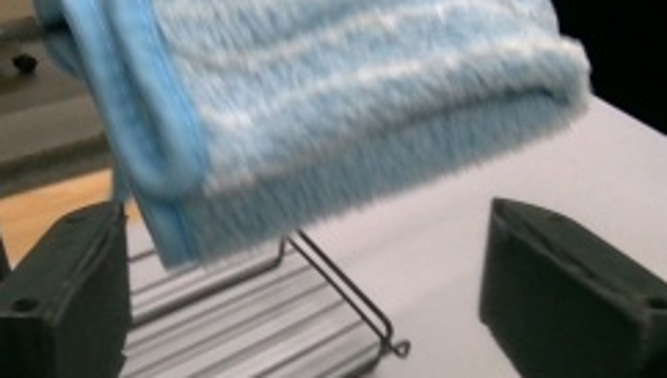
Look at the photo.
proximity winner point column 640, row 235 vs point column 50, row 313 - point column 50, row 313
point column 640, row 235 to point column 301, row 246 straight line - 302 millimeters
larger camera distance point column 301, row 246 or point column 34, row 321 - point column 301, row 246
